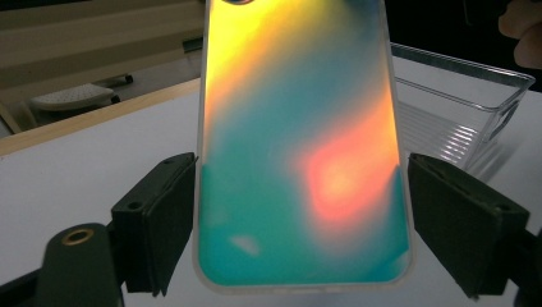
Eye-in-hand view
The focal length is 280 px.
Operator: i need the depth for the phone case at column 301, row 146
[A] 17.2 centimeters [B] 9.6 centimeters
Robot: B
Operator: i need the depth for the surface at column 522, row 90
[A] 44.3 centimeters [B] 13.9 centimeters [C] 24.8 centimeters [D] 7.8 centimeters
Robot: C
Operator: i need the depth for the surface at column 105, row 175
[A] 47.6 centimeters [B] 28.5 centimeters
Robot: B
Operator: i need the depth for the surface at column 33, row 110
[A] 114.5 centimeters [B] 161.3 centimeters
Robot: B
Operator: i need the depth for the surface at column 467, row 160
[A] 11.5 centimeters [B] 7.6 centimeters [C] 26.2 centimeters [D] 17.4 centimeters
Robot: C
Operator: i need the depth for the surface at column 309, row 41
[A] 31.6 centimeters [B] 11.7 centimeters [C] 51.8 centimeters [D] 19.2 centimeters
Robot: B
Operator: Who's farther from the camera here, the surface at column 128, row 35 or the surface at column 331, row 37?
[A] the surface at column 128, row 35 [B] the surface at column 331, row 37
Robot: A
Operator: need distance the phone case at column 301, row 146 to the surface at column 33, row 110
[A] 292.3 centimeters [B] 208.1 centimeters [C] 410.5 centimeters
Robot: B
